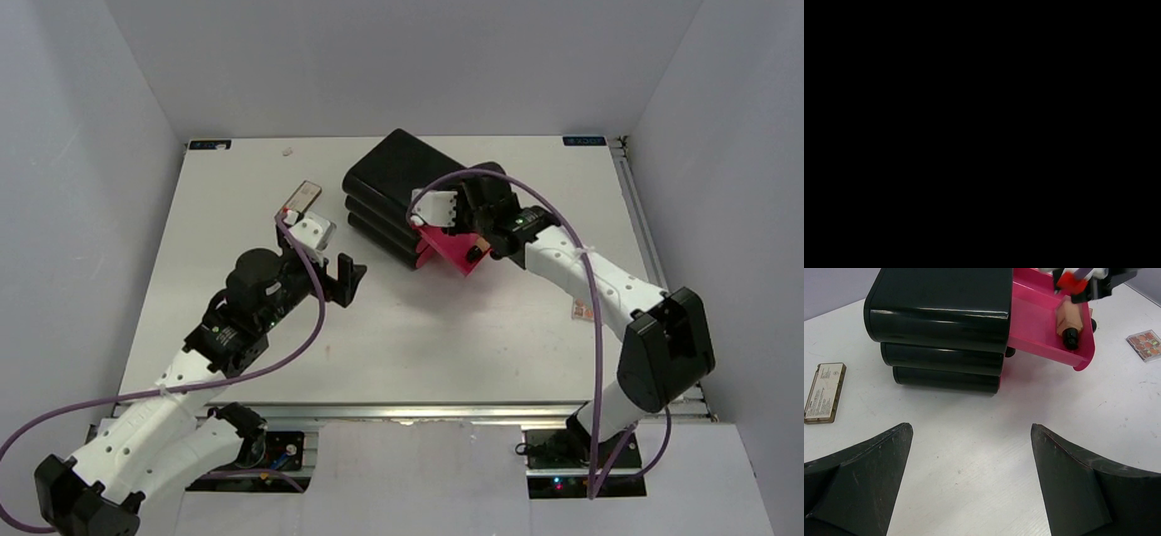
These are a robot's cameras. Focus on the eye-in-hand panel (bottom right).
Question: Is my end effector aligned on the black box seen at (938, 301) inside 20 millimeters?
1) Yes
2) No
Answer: 2

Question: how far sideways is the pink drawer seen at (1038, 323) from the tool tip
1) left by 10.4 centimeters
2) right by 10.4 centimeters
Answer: 2

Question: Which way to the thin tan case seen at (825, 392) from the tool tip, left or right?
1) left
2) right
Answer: 1

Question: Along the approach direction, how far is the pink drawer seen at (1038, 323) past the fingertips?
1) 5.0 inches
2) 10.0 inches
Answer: 2

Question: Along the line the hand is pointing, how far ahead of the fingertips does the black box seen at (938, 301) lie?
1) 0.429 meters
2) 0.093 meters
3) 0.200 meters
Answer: 3

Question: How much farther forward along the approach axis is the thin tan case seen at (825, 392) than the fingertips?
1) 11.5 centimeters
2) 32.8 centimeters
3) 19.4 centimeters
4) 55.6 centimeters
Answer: 3

